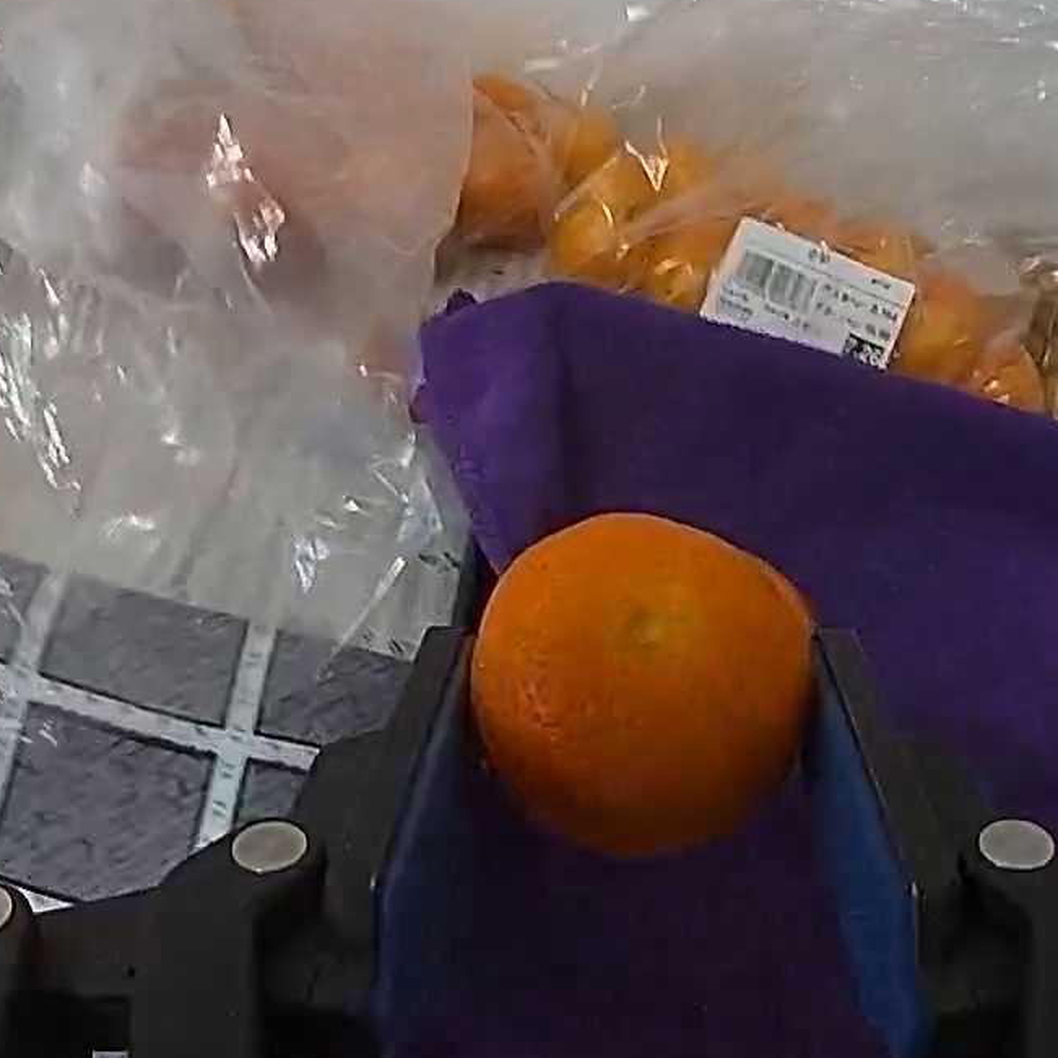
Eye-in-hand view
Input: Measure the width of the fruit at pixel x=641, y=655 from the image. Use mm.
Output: 37 millimeters.
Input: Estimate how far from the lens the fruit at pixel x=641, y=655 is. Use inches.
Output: 3.9 inches.
